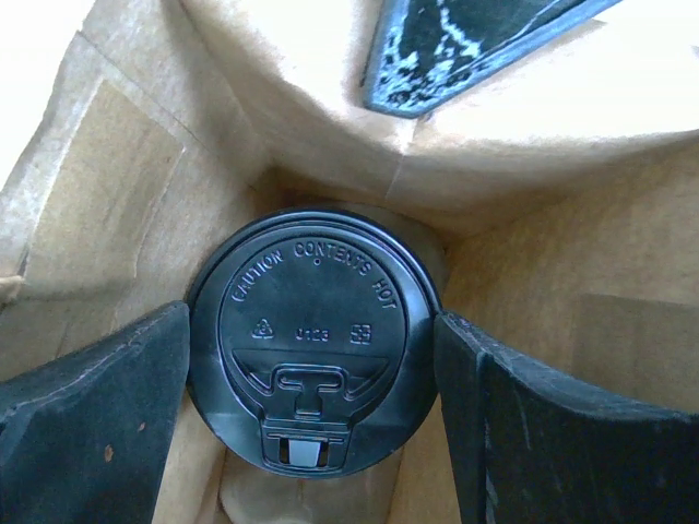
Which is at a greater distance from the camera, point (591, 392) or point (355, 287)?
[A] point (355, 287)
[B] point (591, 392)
A

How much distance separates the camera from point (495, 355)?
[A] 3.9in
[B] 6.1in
A

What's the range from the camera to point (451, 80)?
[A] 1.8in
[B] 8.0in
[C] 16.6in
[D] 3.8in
D

